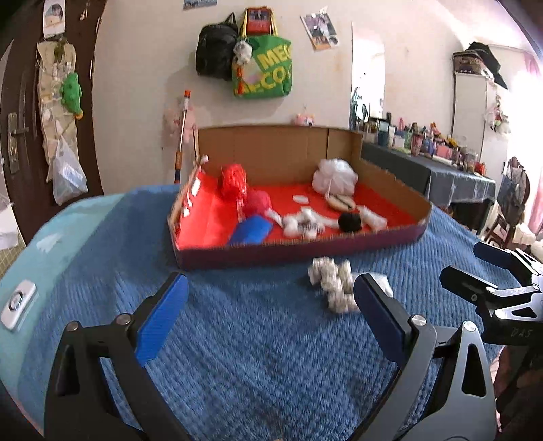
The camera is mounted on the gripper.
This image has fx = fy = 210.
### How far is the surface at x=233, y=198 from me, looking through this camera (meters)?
About 0.386 m.

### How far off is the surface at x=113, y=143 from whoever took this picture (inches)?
About 39.6 in.

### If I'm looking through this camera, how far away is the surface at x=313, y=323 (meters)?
About 0.170 m.

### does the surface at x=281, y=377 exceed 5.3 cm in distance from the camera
Yes.

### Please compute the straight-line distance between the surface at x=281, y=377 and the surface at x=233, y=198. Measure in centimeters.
About 31.3 cm.

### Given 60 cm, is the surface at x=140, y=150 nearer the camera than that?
No.

